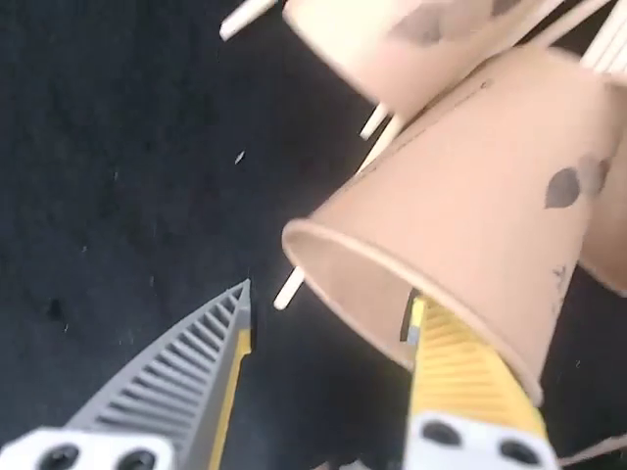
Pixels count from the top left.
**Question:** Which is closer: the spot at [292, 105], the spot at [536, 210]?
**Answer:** The spot at [536, 210] is nearer the lens.

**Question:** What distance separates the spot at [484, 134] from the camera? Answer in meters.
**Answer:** 0.123 metres.

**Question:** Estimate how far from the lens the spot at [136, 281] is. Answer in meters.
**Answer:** About 0.192 metres.

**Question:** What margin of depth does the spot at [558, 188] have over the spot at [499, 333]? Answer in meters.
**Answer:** Around 0.021 metres deeper.

